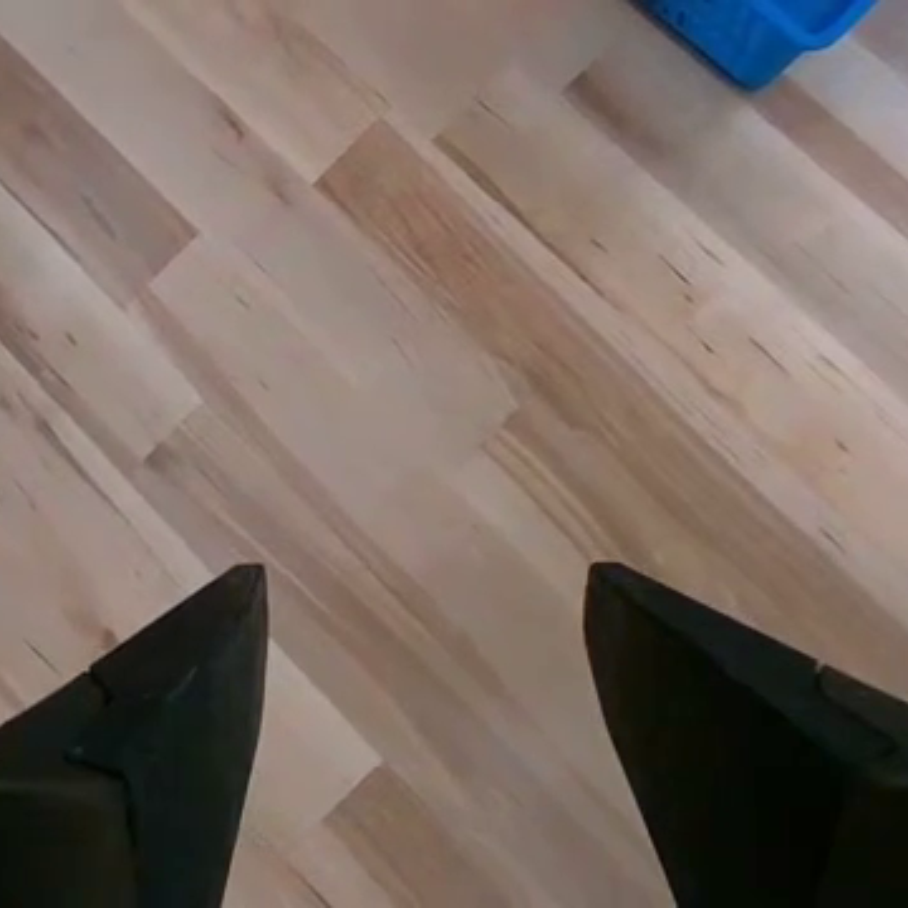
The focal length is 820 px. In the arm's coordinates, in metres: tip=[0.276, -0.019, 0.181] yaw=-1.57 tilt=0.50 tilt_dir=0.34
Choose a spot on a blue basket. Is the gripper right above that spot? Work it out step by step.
Blue basket: at (752, 36)
Going straight down, the gripper lands at: (485, 560)
Offset right in the image ≈ 0.090 m
Offset up in the image ≈ 0.172 m
Image right, in the arm's axes = (cos(yaw), sin(yaw)) = (cos(-1.57), sin(-1.57)) = (0.001, -1.000)
Image up, in the arm's axes = (-sin(yaw), cos(yaw)) = (1.000, 0.001)
Move = offset right × image right + offset up × image up = 0.090 × (0.001, -1.000) + 0.172 × (1.000, 0.001) = (0.172, -0.090) m
Target = tip + move = (0.276, -0.019) + (0.172, -0.090) = (0.448, -0.109) m
Length of the move = √(0.172² + (-0.090)²) = 0.194 m
Lined up (within 0.02 m)? 0.194 ≥ 0.02, so no
